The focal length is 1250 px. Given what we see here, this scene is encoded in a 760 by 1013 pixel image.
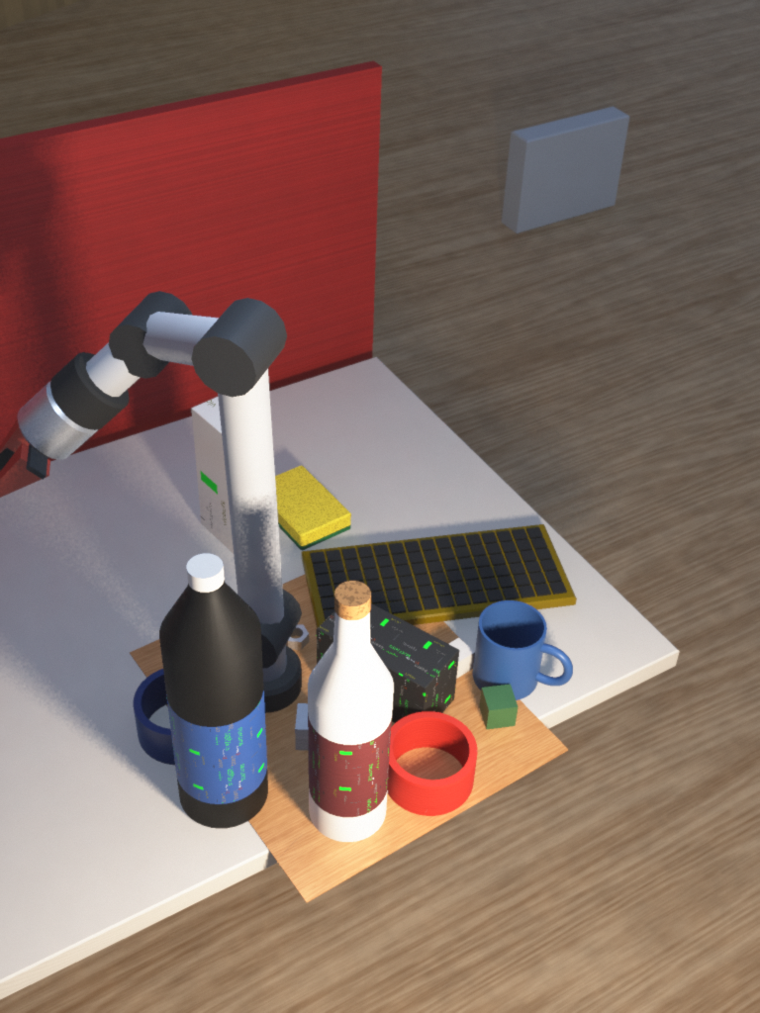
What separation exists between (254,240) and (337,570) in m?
0.463

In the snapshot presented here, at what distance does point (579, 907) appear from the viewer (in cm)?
188.2

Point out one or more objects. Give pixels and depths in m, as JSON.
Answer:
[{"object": "mug", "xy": [515, 662], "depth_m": 1.301}, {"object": "keyboard", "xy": [443, 574], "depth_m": 1.461}]

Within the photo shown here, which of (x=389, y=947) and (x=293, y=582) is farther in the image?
(x=389, y=947)

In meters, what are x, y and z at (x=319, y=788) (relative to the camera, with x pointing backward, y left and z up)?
(-1.167, 0.057, -0.263)

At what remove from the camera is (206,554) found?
3.443 feet

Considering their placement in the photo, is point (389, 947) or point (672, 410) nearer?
point (389, 947)

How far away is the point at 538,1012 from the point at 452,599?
70.0 cm

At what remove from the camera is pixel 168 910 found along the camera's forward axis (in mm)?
1165

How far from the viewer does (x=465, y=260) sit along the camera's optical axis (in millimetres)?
3295

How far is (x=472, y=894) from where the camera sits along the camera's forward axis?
1.893m

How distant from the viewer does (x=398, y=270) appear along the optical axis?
3.246 m

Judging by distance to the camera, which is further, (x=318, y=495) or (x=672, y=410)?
(x=672, y=410)

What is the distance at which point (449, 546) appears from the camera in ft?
4.909

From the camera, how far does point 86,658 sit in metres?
1.371

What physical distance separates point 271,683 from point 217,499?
0.872 feet

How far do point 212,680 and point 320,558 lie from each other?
0.421 meters

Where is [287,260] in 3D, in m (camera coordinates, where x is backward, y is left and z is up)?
(-1.669, 0.123, 0.327)
